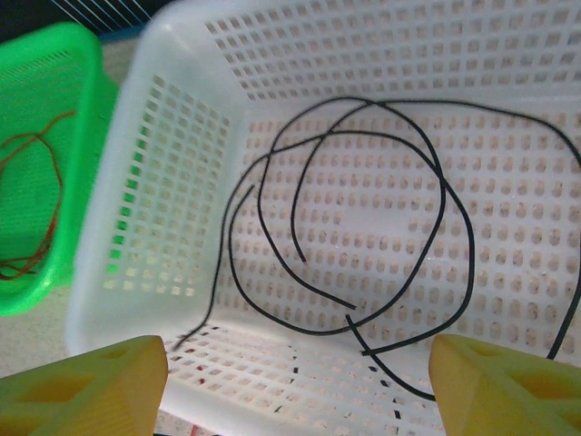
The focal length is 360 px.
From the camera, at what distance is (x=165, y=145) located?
27.7 centimetres

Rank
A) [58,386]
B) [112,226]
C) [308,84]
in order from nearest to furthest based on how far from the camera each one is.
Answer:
1. [58,386]
2. [112,226]
3. [308,84]

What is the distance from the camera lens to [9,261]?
428 mm

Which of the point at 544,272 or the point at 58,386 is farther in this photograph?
the point at 544,272

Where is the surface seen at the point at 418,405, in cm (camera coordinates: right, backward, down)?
(6.7, -18.6, 9.7)

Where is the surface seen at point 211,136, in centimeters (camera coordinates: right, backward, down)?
(-7.0, -31.0, -7.4)

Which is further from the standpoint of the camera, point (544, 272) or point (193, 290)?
point (193, 290)

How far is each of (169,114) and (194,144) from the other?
0.031 meters

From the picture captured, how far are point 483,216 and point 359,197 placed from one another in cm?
8.7

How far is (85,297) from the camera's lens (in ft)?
0.770

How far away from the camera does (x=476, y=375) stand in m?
0.071

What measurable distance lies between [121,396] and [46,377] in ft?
0.050

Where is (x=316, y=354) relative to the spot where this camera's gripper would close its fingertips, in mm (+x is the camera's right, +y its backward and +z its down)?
(16, -157, 59)

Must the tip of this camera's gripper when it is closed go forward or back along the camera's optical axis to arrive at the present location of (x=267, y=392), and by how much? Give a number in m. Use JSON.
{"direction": "forward", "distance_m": 0.099}

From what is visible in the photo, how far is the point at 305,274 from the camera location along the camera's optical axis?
281 mm

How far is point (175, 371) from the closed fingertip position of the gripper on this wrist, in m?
0.146

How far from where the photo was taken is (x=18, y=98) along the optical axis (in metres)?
0.420

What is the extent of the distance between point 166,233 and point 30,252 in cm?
25.6

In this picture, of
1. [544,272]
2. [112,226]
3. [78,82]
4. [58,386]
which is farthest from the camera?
[78,82]

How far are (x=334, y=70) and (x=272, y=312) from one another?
19.7 centimetres

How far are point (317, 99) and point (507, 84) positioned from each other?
0.466ft

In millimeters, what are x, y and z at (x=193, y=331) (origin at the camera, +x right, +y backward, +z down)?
(-80, -289, 90)

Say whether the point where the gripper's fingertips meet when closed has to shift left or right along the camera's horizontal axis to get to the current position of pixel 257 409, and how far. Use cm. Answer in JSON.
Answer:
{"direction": "left", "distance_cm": 1.9}

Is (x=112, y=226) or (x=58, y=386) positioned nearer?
(x=58, y=386)

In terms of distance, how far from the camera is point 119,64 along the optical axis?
44.5 centimetres

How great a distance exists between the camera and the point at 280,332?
11.06 inches

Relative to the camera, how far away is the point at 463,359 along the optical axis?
0.249 ft
